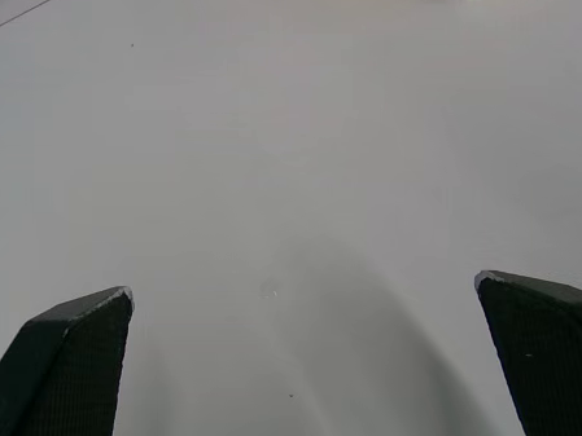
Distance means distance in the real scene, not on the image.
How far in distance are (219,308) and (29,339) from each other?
84mm

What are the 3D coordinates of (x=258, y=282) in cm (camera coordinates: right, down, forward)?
(-1.0, 2.0, 15.3)

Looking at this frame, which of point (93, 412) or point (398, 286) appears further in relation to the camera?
point (398, 286)

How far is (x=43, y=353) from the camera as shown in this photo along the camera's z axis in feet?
0.210

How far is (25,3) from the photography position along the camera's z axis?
0.949 ft

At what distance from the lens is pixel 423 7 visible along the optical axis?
21.8 centimetres

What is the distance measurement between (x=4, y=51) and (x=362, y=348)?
247 mm

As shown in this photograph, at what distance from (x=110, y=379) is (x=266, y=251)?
0.080m

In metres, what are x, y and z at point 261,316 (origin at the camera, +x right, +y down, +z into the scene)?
(-0.009, 0.028, 0.146)

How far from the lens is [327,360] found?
136mm

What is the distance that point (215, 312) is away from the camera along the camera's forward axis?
14.8 cm

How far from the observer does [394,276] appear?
147 millimetres

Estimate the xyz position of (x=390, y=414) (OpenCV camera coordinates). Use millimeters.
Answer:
(25, 49, 125)

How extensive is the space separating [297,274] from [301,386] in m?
0.034

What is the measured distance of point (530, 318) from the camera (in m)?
0.084

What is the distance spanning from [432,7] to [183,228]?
138 millimetres

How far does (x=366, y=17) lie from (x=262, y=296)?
0.135 meters

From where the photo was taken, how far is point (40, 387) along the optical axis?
5.9 cm

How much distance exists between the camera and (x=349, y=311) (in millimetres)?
143

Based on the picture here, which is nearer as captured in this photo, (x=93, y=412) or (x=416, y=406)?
(x=93, y=412)
